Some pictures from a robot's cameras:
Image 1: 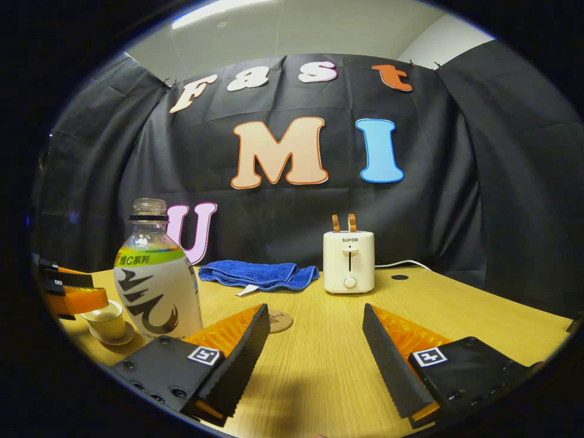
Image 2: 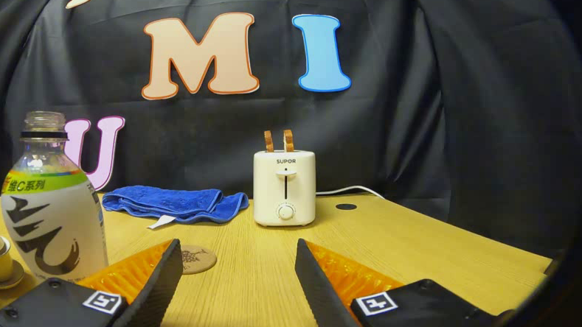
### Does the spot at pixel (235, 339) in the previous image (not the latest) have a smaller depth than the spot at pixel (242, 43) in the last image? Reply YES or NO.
YES

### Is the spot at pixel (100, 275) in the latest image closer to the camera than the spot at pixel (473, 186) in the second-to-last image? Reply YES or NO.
YES

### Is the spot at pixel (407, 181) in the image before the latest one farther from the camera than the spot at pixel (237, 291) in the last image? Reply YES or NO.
YES

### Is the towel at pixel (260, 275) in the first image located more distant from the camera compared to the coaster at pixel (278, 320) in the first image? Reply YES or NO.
YES

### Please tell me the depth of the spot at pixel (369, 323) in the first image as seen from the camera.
0.120 metres

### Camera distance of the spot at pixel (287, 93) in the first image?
0.771 metres

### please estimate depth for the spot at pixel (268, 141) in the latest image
0.548 metres

